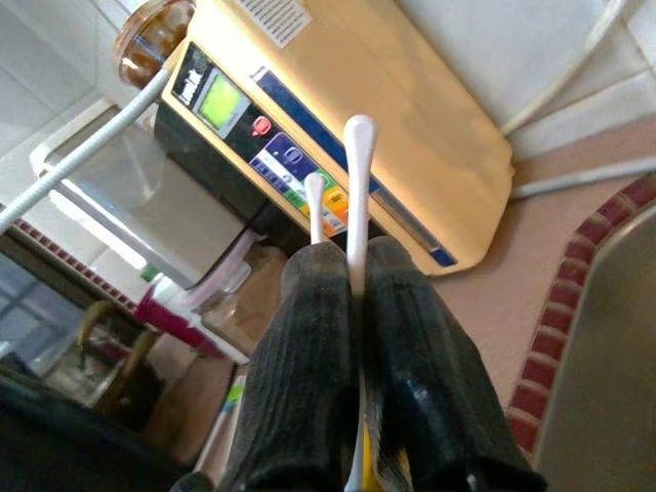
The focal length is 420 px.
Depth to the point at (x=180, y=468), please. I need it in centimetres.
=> 46.0 cm from the camera.
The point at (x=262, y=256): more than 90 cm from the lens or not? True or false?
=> false
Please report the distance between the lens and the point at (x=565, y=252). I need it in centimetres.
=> Depth: 28.5 cm.
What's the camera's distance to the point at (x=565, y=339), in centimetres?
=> Roughly 25.3 cm.
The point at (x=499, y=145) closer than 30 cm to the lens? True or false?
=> false
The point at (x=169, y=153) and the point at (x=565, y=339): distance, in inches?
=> I'd say 16.2 in.
